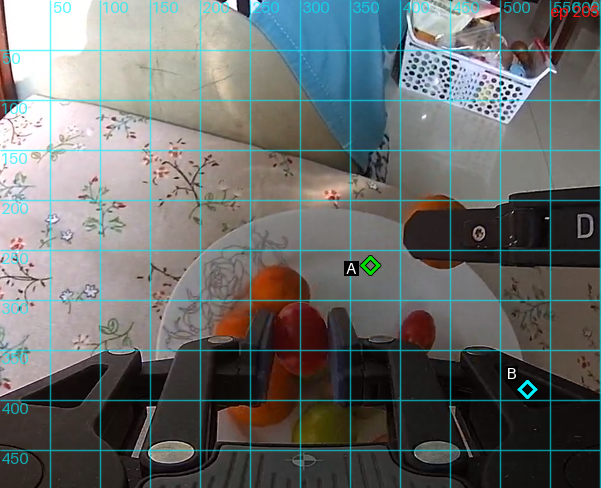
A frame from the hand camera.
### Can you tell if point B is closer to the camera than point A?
Yes.

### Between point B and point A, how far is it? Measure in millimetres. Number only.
202

